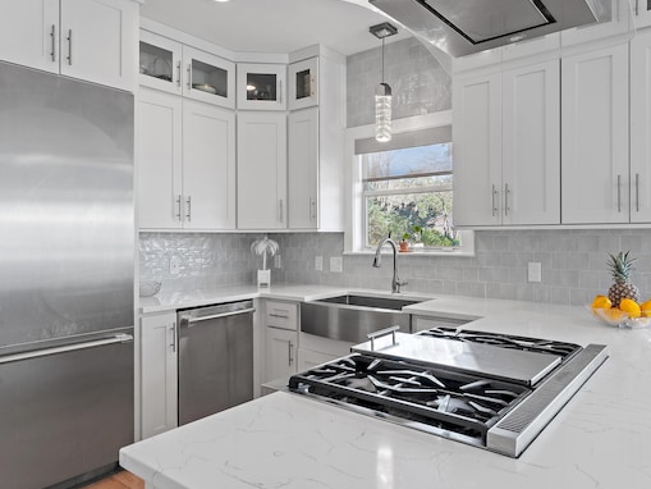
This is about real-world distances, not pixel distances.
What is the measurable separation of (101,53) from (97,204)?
0.82 m

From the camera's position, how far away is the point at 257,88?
3.79 meters

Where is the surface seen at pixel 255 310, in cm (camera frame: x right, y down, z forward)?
(-49, 46, 342)

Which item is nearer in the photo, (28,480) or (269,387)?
(269,387)

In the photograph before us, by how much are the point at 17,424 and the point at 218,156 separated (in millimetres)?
2077

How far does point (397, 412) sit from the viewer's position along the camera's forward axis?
1024 millimetres

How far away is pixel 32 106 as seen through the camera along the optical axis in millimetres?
2357

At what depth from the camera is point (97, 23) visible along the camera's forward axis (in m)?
2.62

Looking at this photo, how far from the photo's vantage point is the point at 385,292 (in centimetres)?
348

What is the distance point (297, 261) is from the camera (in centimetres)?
420

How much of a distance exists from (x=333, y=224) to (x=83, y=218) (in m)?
1.79

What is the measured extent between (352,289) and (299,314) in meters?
0.55

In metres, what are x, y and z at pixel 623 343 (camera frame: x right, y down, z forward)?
(1.06, 0.35, 1.68)

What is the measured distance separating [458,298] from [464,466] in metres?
2.34

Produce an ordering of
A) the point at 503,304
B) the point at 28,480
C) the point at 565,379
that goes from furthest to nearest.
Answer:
1. the point at 503,304
2. the point at 28,480
3. the point at 565,379

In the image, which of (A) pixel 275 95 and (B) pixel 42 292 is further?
(A) pixel 275 95

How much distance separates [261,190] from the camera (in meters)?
3.79

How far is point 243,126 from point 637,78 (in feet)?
8.58

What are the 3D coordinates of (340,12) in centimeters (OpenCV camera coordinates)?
(10, -150, 309)

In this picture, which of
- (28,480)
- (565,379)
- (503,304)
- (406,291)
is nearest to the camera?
(565,379)

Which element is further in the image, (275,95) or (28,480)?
(275,95)

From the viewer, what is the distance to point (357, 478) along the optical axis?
775 millimetres

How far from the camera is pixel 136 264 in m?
2.78
